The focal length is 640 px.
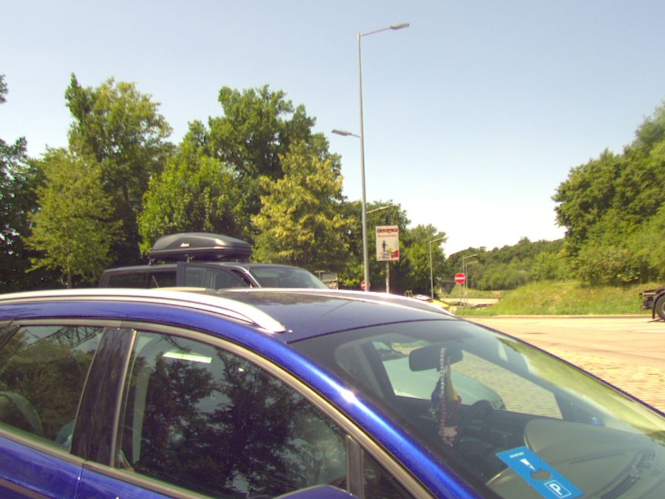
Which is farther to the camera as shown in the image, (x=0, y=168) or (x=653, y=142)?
(x=653, y=142)

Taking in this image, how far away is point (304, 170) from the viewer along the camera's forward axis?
25620mm

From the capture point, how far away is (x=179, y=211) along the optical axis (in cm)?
3406

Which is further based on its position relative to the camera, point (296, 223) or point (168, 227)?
point (168, 227)

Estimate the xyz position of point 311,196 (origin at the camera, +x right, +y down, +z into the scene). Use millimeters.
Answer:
(-844, -1906, 24457)

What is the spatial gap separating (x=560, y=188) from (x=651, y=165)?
716cm

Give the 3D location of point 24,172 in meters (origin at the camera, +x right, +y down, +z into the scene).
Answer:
(-22.97, -5.62, 46.34)

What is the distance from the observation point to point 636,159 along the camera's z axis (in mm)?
51738

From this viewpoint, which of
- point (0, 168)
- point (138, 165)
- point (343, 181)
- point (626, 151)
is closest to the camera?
point (343, 181)

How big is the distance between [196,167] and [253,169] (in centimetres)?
3409

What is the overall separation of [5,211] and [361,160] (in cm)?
2613

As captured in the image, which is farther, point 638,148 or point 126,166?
point 638,148

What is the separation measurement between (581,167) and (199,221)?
32.4 meters

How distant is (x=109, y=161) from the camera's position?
145 feet

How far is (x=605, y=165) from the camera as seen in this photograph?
5044cm

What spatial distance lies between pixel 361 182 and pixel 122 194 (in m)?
24.0

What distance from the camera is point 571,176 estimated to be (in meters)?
52.9

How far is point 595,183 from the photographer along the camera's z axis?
159 feet

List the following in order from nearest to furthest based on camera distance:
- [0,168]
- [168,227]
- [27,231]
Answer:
1. [168,227]
2. [27,231]
3. [0,168]

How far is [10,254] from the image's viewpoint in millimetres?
38990

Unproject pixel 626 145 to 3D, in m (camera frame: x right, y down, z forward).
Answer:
(22.34, -7.68, 52.77)

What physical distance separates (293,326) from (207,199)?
108 feet

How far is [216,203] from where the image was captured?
34.8m
